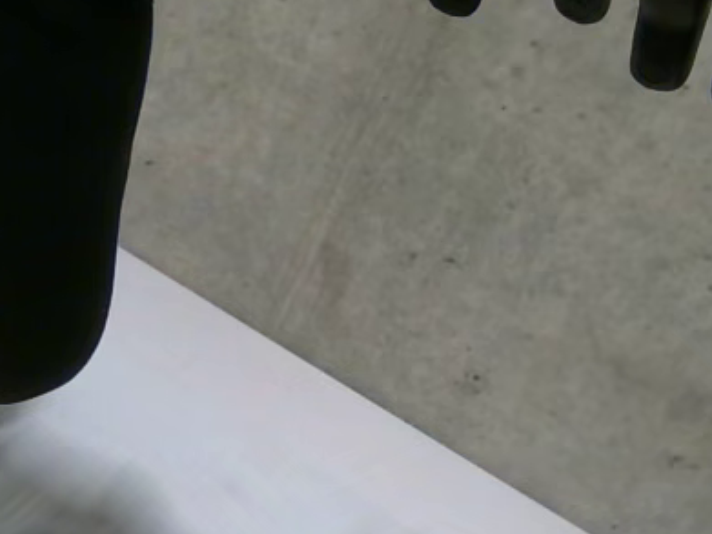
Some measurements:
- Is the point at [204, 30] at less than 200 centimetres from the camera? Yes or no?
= Yes.
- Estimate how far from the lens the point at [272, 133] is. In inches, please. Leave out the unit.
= 29.6
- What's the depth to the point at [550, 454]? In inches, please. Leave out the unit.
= 26.7
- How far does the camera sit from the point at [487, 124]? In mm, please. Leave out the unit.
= 670
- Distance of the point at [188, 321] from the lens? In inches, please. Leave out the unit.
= 28.8
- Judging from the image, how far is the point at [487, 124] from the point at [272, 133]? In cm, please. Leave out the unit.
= 22.3
